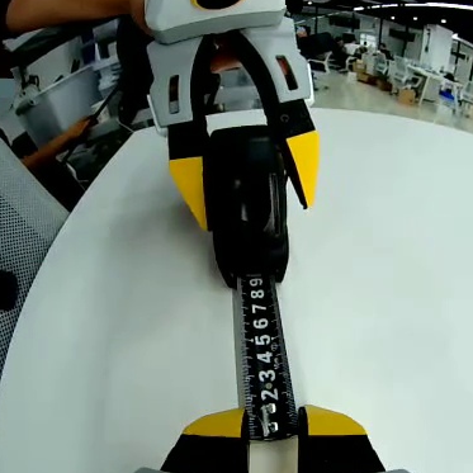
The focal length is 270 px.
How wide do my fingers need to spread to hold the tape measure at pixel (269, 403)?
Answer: 2.4 centimetres
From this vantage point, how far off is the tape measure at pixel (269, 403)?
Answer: 11.5 centimetres
